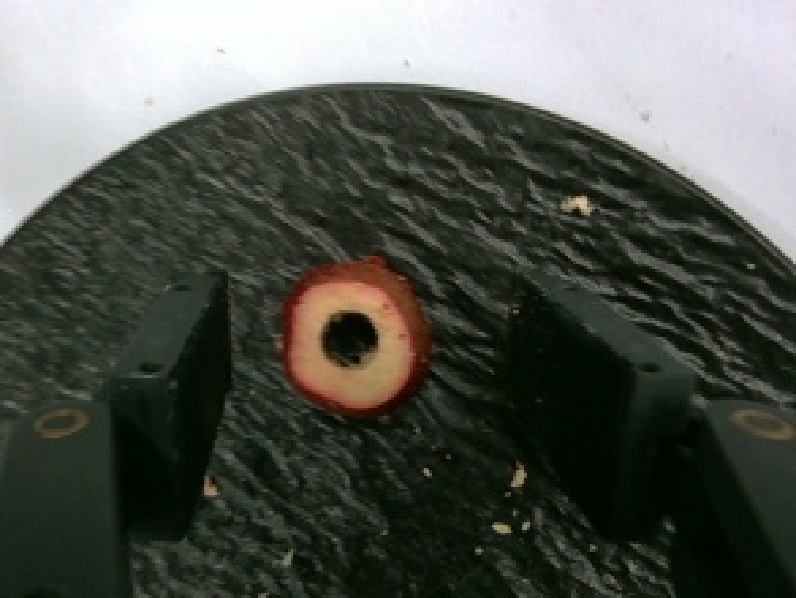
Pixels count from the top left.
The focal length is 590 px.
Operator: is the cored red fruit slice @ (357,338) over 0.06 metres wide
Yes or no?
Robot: No.
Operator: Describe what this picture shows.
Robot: A gripper's two dark jaws are positioned on either side of a red-edged, pale ring-shaped piece with a hole in its middle, lying on a round black plate scattered with crumbs on a white surface.
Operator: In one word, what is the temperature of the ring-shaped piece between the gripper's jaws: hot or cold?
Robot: Unknown
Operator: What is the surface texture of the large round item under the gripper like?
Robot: It has a rough, rippled texture like slate.
